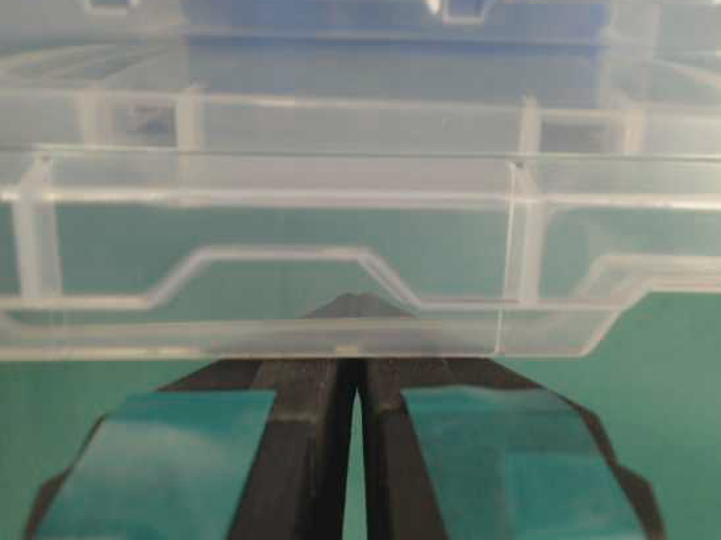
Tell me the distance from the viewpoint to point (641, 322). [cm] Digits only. 34.4
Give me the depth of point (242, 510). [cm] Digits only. 7.0
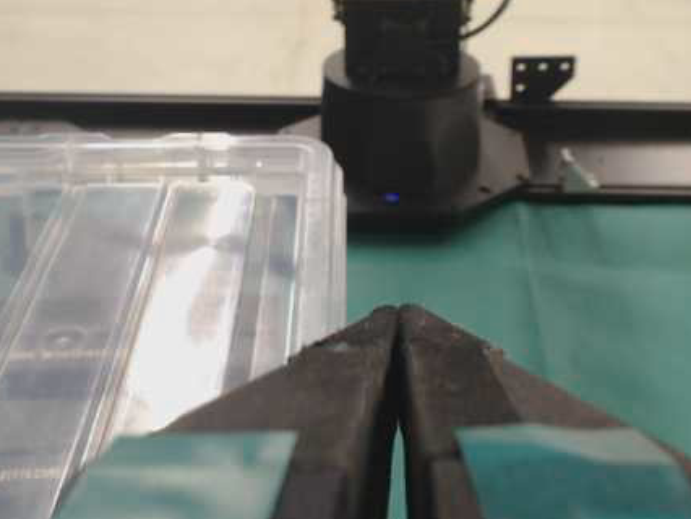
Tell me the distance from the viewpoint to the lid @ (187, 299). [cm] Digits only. 48.4
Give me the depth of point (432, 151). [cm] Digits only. 68.2
